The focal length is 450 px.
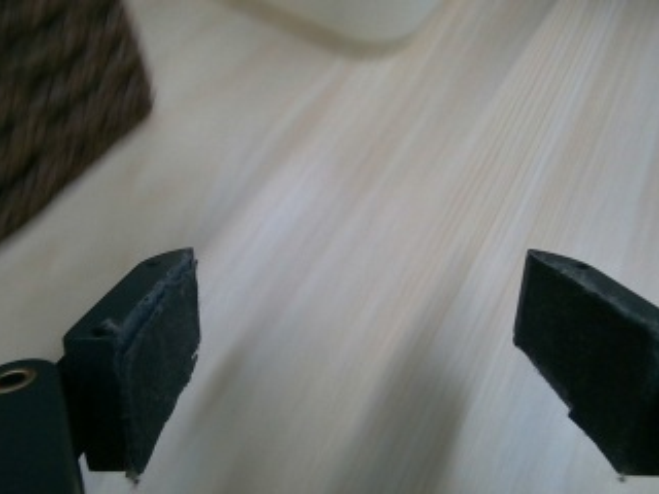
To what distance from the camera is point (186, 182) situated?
14.3cm

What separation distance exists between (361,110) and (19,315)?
0.412 ft

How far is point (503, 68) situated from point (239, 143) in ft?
0.360

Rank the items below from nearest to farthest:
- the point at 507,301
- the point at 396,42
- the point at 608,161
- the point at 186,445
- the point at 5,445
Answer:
the point at 5,445 → the point at 186,445 → the point at 507,301 → the point at 608,161 → the point at 396,42

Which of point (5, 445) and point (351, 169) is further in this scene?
point (351, 169)

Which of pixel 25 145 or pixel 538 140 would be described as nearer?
pixel 25 145

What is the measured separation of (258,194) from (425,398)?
78 mm

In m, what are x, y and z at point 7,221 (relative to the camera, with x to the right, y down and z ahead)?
(-0.090, -0.007, 0.122)

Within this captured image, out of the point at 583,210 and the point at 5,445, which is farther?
the point at 583,210

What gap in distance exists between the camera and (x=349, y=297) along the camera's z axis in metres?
0.127

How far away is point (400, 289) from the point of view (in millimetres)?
129

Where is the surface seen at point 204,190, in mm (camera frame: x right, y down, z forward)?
(-40, -18, 142)

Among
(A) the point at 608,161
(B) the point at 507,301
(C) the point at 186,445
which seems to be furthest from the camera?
(A) the point at 608,161

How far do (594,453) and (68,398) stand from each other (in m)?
0.117

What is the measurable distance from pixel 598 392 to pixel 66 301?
12.6 cm

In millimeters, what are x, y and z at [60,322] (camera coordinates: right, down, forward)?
(-72, 20, 117)

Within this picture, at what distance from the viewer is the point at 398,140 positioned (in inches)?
6.18

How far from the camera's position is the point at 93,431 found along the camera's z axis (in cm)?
6.5

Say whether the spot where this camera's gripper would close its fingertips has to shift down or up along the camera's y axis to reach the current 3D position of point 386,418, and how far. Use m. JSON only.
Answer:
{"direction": "down", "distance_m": 0.035}

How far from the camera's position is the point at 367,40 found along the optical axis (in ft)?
0.598

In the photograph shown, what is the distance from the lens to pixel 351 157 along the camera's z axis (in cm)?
15.2

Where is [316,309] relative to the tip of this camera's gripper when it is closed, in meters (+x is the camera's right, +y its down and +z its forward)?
(-0.011, 0.010, 0.011)

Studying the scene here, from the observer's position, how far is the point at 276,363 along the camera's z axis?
0.382 feet

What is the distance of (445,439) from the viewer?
0.361ft

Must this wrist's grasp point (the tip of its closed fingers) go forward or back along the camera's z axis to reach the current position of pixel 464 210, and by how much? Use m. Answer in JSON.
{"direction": "forward", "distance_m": 0.031}

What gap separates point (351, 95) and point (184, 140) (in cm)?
6.3

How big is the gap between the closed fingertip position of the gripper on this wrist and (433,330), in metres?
0.028
